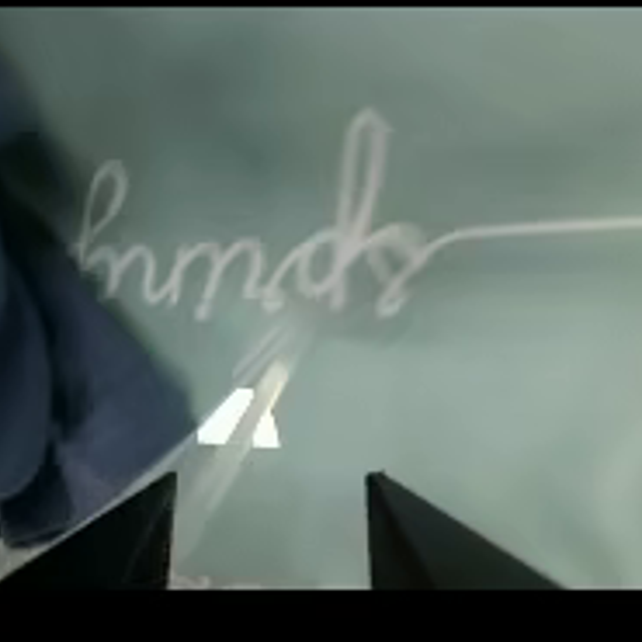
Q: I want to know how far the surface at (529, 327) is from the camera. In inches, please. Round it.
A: It's about 7 in away.
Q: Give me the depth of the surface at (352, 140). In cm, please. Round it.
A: 17 cm.
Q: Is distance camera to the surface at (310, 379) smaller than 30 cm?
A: yes
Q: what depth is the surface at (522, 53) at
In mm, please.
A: That's 155 mm.
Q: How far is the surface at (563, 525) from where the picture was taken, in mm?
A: The camera is 202 mm from the surface at (563, 525).
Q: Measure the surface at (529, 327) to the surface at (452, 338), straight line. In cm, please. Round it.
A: The distance is about 2 cm.
